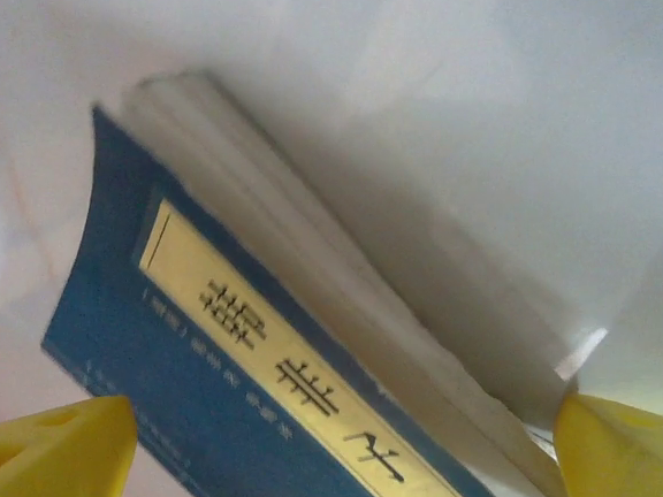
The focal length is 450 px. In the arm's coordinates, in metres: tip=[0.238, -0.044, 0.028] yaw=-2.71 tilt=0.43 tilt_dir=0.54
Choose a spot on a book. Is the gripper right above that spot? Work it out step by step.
Book: at (289, 388)
Spot straight below the gripper: (344, 419)
Gap right in the picture: about -0.013 m
Gap up in the picture: about 0.003 m
Picture right, in the arm's axes = (cos(yaw), sin(yaw)) = (cos(-2.71), sin(-2.71)) = (-0.908, -0.418)
Picture up, in the arm's axes = (-sin(yaw), cos(yaw)) = (0.418, -0.908)
Move = gap right * picture right + gap up * picture up = -0.013 * (-0.908, -0.418) + 0.003 * (0.418, -0.908) = (0.013, 0.003) m
New position = tip + move = (0.238, -0.044) + (0.013, 0.003) = (0.251, -0.041) m
Distance to move = sqrt(0.013^2 + 0.003^2) = 0.013 m
Lined up (within 0.02 m)? 0.013 < 0.02, so yes
